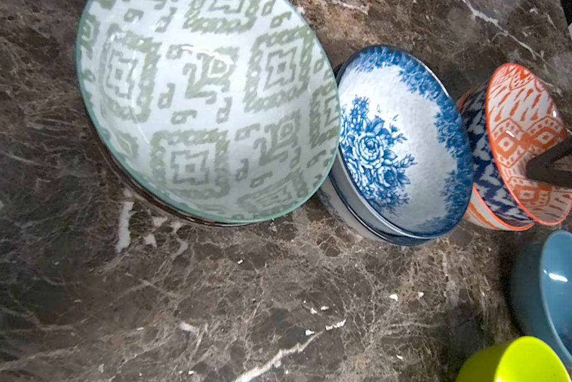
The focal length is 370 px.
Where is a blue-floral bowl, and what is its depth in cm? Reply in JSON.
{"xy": [402, 147], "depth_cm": 27.8}
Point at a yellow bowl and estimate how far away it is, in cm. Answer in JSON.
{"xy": [517, 372], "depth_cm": 29.4}
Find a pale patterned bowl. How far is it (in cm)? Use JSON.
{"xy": [206, 77], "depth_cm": 20.5}
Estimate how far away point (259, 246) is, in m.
0.24
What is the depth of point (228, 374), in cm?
20.8
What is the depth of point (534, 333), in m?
0.32
